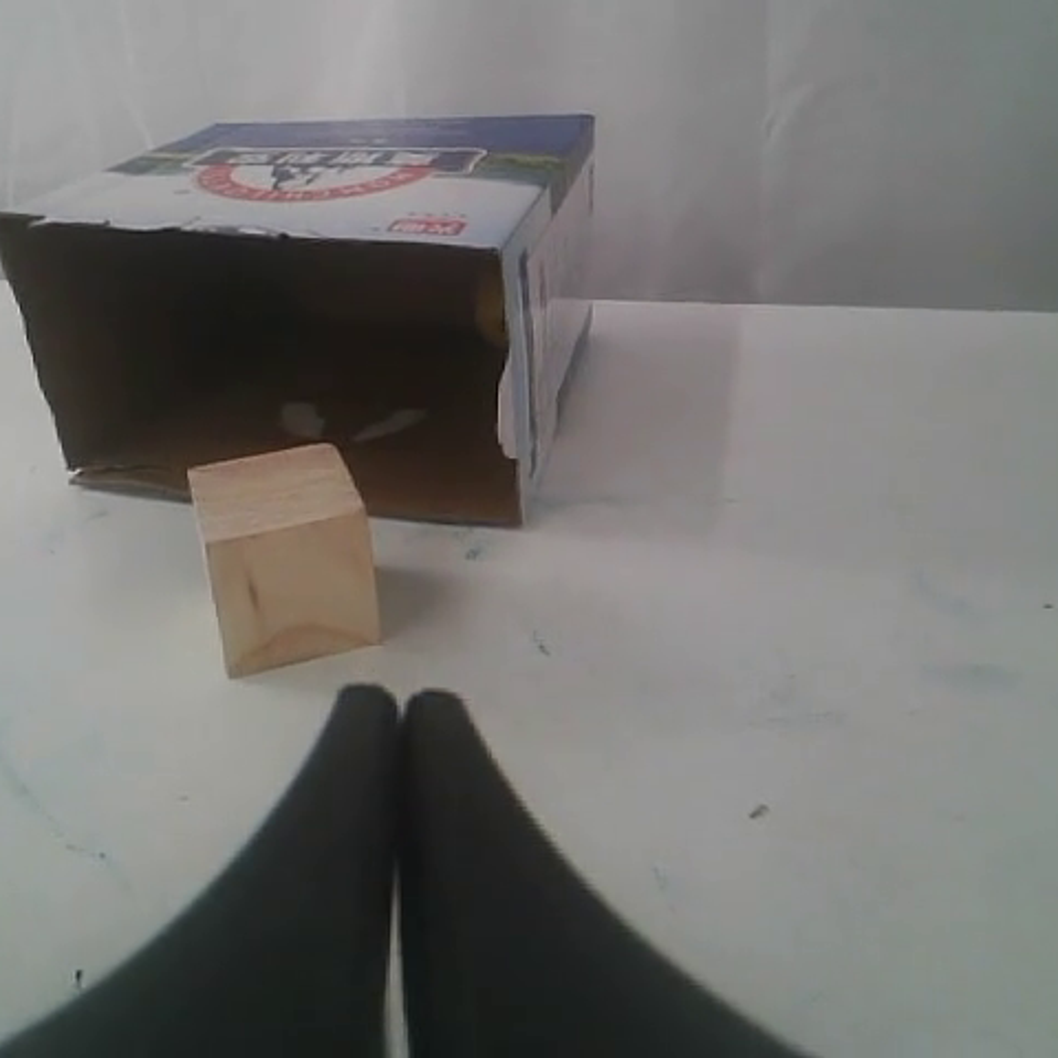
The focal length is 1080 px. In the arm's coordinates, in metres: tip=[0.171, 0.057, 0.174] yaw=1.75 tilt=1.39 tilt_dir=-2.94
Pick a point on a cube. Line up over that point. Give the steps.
Cube: pixel (283, 523)
Where the gripper would land: below the image
Error right in the image ≈ -0.054 m
Error up in the image ≈ 0.239 m
Image right, in the arm's axes = (cos(yaw), sin(yaw)) = (cos(1.75), sin(1.75)) = (-0.178, 0.984)
Image up, in the arm's axes = (-sin(yaw), cos(yaw)) = (-0.984, -0.178)
Move = error right × image right + error up × image up = -0.054 × (-0.178, 0.984) + 0.239 × (-0.984, -0.178) = (-0.226, -0.096) m
Goal = tip + move = (0.171, 0.057) + (-0.226, -0.096) = (-0.055, -0.039) m
Length of the move = √((-0.226)² + (-0.096)²) = 0.246 m
Lined up already (within 0.02 m)? 0.246 ≥ 0.02, so no
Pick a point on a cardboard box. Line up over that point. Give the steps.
Cardboard box: pixel (362, 287)
Where the gripper would land: below the image
Error right in the image ≈ -0.021 m
Error up in the image ≈ 0.348 m
Image right, in the arm's axes = (cos(yaw), sin(yaw)) = (cos(1.75), sin(1.75)) = (-0.178, 0.984)
Image up, in the arm's axes = (-sin(yaw), cos(yaw)) = (-0.984, -0.178)
Move = error right × image right + error up × image up = -0.021 × (-0.178, 0.984) + 0.348 × (-0.984, -0.178) = (-0.339, -0.083) m
Goal = tip + move = (0.171, 0.057) + (-0.339, -0.083) = (-0.168, -0.026) m
Length of the move = √((-0.339)² + (-0.083)²) = 0.349 m
Lined up already (within 0.02 m)? 0.349 ≥ 0.02, so no
